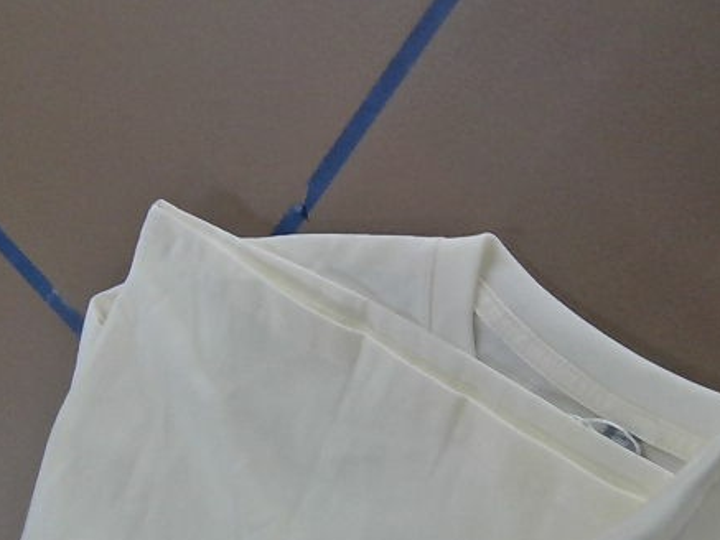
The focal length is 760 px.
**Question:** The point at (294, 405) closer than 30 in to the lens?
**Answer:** Yes.

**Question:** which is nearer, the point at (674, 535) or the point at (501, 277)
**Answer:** point at (674, 535)

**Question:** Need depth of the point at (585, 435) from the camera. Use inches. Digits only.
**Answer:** 11.4

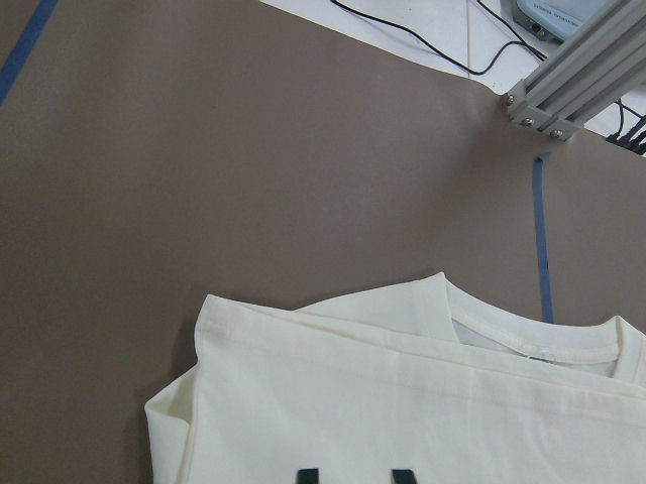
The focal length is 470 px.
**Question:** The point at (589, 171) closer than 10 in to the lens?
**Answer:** No.

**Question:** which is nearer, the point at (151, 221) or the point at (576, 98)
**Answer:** point at (151, 221)

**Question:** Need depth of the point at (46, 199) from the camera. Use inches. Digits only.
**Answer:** 10.4

